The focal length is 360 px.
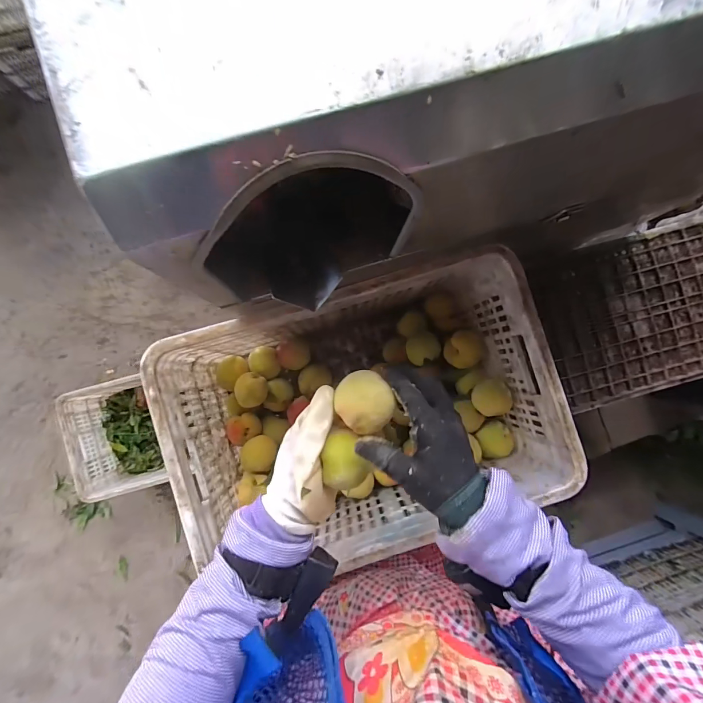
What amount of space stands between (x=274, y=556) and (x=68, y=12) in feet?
1.327

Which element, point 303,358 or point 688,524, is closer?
point 303,358

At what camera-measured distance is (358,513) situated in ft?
1.961

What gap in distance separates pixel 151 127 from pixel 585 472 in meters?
0.591

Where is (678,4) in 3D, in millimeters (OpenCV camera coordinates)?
(193, -205, 213)

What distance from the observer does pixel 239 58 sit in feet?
0.646

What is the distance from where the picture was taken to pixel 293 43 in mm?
200

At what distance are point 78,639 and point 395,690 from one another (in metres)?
1.915

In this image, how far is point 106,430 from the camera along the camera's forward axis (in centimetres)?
137.4

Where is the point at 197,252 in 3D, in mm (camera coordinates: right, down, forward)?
(-102, -65, 238)

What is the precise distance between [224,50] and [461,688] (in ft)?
1.248

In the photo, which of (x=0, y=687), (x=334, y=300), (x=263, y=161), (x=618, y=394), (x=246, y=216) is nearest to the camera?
(x=263, y=161)

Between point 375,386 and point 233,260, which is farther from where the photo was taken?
point 233,260

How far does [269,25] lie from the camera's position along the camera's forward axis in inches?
7.84

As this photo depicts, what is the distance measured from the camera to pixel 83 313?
5.017 feet

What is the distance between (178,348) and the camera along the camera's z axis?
0.490 m

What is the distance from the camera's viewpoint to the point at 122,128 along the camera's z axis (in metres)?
0.194

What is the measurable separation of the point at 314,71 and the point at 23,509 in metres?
1.948

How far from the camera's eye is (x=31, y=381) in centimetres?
137.6

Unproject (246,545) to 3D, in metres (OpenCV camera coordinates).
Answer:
(-0.097, 0.179, 0.333)

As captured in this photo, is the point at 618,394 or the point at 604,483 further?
the point at 604,483

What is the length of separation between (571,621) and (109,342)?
1.755 m

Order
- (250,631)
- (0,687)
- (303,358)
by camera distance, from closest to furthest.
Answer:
1. (250,631)
2. (303,358)
3. (0,687)
